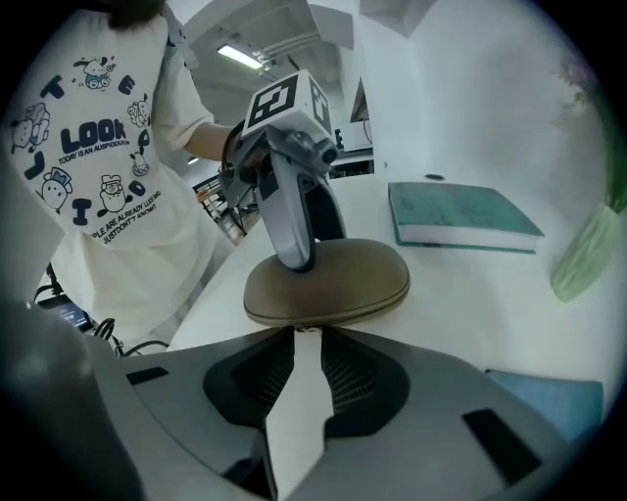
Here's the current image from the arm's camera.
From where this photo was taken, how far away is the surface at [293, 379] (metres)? Roughly 0.109 m from the viewpoint.
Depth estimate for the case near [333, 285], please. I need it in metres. The case near [333, 285] sits about 0.105 m away.
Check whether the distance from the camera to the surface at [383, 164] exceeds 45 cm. Yep.
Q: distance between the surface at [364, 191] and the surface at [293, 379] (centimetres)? Close to 40.3 cm.
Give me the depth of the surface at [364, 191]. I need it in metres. Its depth is about 0.360 m.
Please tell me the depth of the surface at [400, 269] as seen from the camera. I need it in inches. Roughly 4.4 in from the viewpoint.
